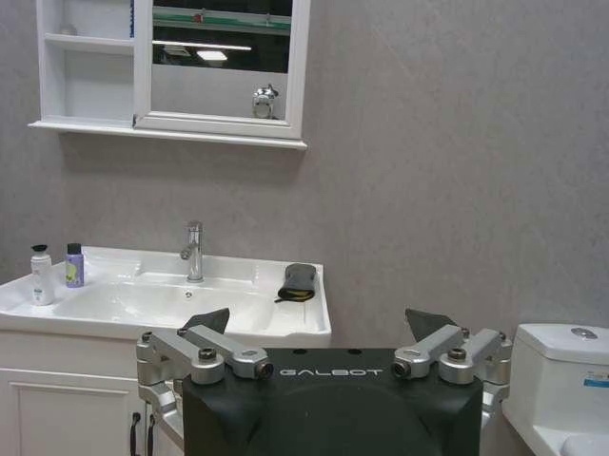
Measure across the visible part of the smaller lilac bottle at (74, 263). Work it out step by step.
Actual span ≈ 11.9 cm
Edges: (74, 243), (74, 287)
Apparent span = 287 − 243 = 44 px
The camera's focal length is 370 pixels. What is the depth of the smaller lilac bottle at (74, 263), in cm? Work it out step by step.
Depth = focal length × actual span ÷ apparent span = 370 × 11.9 ÷ 44 = 100.1 cm
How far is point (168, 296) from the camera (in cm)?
107.2
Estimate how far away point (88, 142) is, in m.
1.12
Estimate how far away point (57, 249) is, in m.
1.18
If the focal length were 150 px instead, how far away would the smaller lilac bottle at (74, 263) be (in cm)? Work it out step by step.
Depth = focal length × actual span ÷ apparent span = 150 × 11.9 ÷ 44 = 40.6 cm
